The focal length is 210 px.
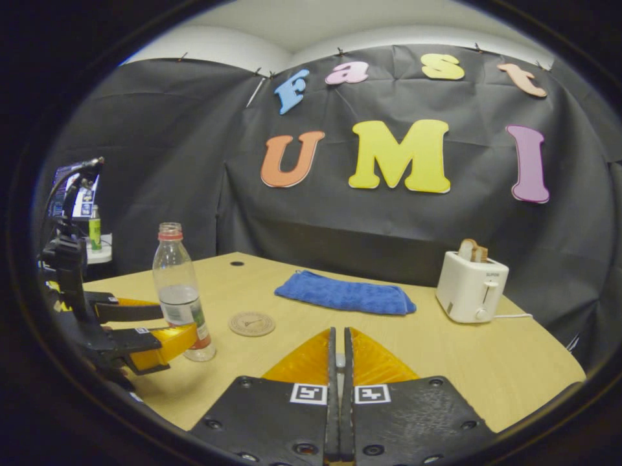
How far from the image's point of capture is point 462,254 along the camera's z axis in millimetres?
478

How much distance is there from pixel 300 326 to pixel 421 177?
0.641 m

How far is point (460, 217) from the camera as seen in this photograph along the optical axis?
0.565m

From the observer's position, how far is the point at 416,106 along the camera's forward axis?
2.093 feet

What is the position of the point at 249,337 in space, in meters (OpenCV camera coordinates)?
(-0.115, 0.203, 0.322)

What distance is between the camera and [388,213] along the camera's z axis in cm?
72.0

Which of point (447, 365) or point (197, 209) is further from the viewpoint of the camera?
point (197, 209)

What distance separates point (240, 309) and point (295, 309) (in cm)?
12.8

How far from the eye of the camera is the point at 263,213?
3.544ft

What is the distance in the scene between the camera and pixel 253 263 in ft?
2.839

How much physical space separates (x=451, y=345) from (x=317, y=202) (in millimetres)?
759

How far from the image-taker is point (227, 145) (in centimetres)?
129.8

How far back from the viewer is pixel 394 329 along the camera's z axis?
1.214 feet

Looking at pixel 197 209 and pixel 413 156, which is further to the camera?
pixel 197 209

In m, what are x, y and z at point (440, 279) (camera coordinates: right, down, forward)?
(0.388, 0.151, 0.540)

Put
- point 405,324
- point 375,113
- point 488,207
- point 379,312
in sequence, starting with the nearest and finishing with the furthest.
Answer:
point 405,324 → point 379,312 → point 488,207 → point 375,113

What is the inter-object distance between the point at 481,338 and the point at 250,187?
1.240 m

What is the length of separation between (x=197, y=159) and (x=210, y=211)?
407 millimetres

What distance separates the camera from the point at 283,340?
0.323 meters

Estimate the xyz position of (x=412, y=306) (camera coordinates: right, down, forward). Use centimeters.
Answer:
(24.9, 20.4, 45.6)

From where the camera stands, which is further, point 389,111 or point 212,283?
point 389,111

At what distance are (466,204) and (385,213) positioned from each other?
0.962 ft

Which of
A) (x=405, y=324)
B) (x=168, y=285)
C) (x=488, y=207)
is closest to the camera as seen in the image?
(x=168, y=285)
